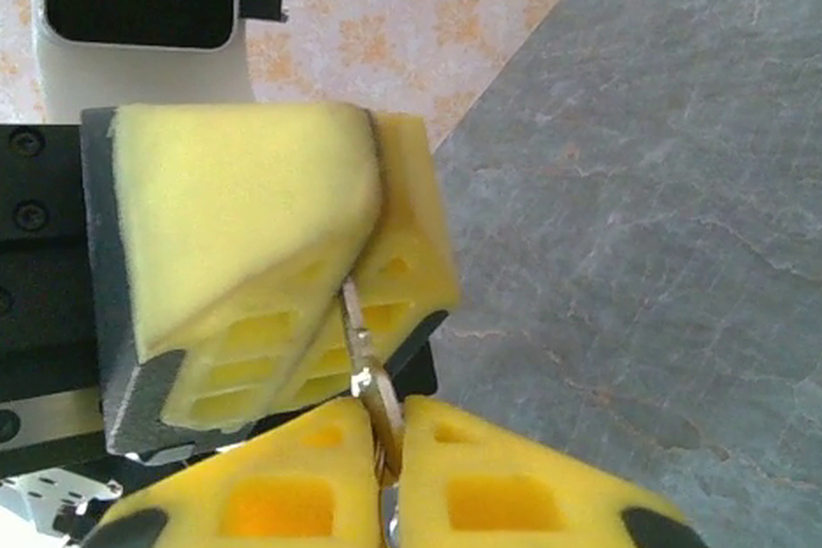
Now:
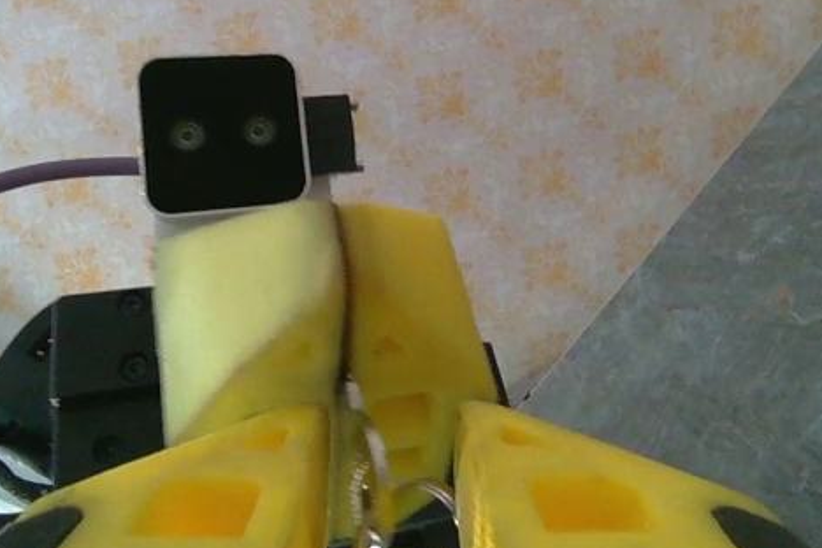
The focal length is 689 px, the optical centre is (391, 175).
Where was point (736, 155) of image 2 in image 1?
[543, 24]
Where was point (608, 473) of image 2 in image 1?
on the gripper
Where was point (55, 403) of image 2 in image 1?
moved
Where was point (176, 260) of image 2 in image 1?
moved
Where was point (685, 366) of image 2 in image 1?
[485, 219]
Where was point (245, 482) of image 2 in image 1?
on the gripper
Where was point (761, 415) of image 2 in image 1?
[543, 257]
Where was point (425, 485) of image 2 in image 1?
moved
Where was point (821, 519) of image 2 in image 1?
[581, 338]
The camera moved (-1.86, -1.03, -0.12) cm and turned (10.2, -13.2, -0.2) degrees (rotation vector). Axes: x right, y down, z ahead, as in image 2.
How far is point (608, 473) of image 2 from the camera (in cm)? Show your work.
Same point in image 1: it moves with the camera, so can't triangulate
Depth by eye ≈ 7.1 cm
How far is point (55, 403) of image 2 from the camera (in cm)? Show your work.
Same point in image 1: it moved, so can't triangulate
Depth by eye ≈ 14.4 cm
